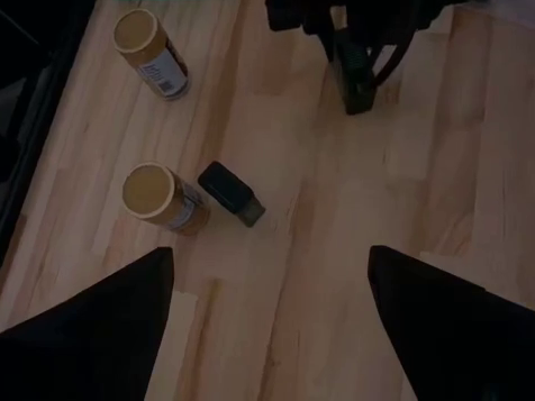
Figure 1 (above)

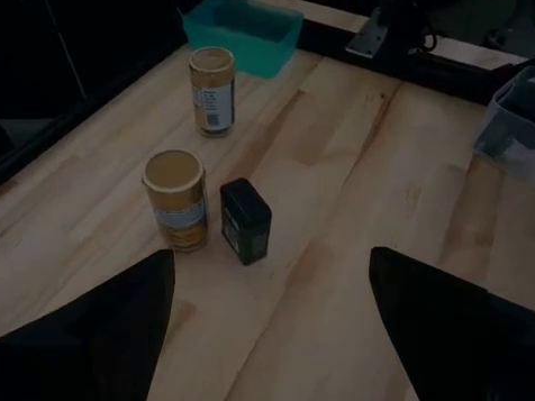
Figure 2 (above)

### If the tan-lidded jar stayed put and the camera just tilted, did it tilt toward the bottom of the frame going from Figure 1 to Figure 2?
yes

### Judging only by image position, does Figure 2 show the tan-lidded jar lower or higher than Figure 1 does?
higher

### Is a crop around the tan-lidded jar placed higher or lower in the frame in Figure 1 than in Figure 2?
lower

